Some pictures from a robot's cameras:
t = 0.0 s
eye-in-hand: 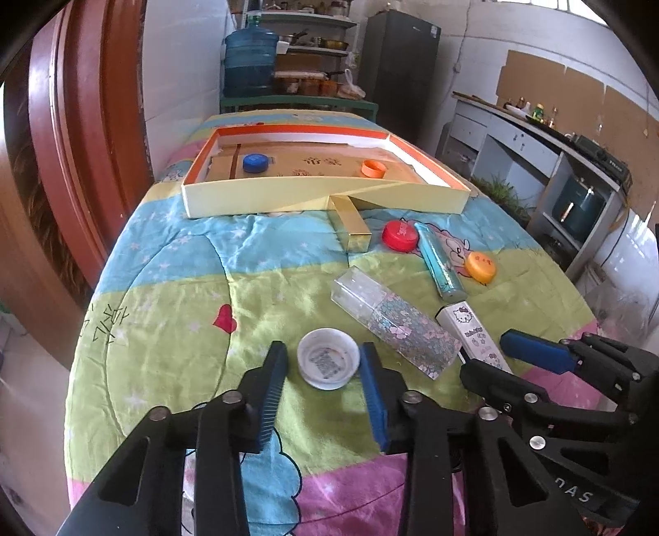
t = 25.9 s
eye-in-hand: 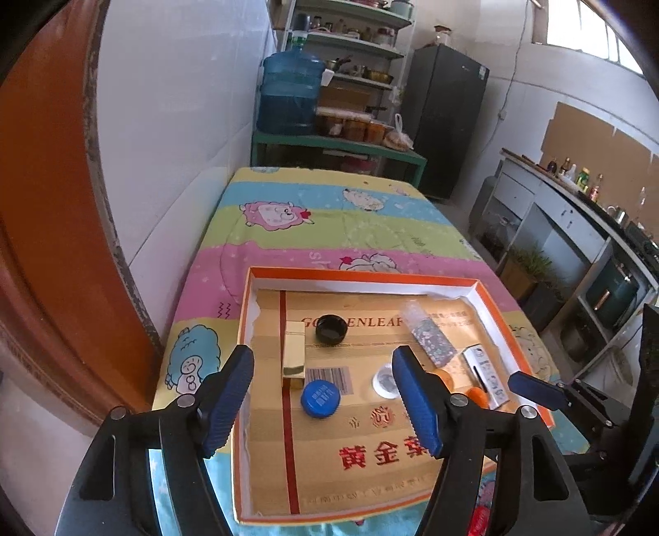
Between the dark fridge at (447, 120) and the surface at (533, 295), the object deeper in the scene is the dark fridge at (447, 120).
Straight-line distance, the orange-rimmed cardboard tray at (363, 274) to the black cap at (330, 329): 0.076 m.
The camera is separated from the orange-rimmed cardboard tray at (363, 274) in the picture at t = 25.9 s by 0.280 m.
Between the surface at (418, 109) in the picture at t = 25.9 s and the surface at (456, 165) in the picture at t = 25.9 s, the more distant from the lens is the surface at (456, 165) in the picture at t = 25.9 s.
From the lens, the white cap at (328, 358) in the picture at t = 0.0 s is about 0.118 m away.
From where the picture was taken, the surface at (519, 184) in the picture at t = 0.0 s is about 1.196 m away.
